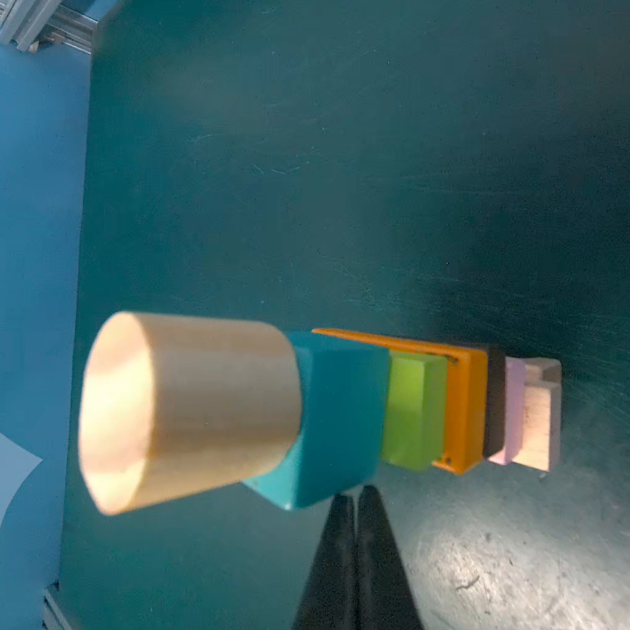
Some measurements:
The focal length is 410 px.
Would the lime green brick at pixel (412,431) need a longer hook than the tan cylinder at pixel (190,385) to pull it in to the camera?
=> Yes
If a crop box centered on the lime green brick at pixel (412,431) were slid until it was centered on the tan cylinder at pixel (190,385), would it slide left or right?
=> Left
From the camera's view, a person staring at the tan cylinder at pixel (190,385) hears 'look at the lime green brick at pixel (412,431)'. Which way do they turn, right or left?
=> Right
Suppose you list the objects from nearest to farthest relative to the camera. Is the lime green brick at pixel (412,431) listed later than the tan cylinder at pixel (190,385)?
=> Yes
